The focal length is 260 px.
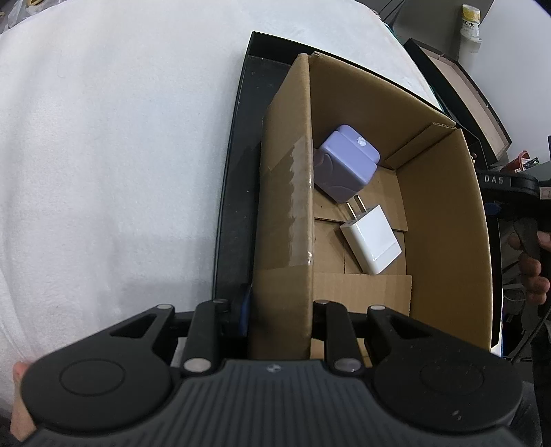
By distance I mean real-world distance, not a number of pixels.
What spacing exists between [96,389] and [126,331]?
0.03 metres

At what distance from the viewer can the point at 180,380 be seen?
0.179ft

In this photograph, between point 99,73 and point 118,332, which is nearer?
point 118,332

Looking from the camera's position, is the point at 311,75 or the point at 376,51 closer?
the point at 311,75

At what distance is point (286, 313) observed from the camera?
0.11 m

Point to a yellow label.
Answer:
(471, 17)

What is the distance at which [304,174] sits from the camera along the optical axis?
0.372 ft

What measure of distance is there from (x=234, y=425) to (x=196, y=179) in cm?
17.9

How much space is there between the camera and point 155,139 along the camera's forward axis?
18.8 centimetres

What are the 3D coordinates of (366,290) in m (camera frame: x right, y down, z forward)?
(0.075, 0.047, 0.193)

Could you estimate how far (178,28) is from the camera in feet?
0.73

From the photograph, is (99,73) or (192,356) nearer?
(192,356)

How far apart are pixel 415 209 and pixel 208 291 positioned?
19.6 centimetres

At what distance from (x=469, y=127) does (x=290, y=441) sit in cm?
62.3

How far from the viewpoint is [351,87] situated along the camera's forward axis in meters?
0.15

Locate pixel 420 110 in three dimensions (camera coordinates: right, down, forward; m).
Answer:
(0.115, -0.094, 0.160)

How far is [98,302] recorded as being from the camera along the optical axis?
14.8 centimetres

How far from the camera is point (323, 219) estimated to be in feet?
0.68
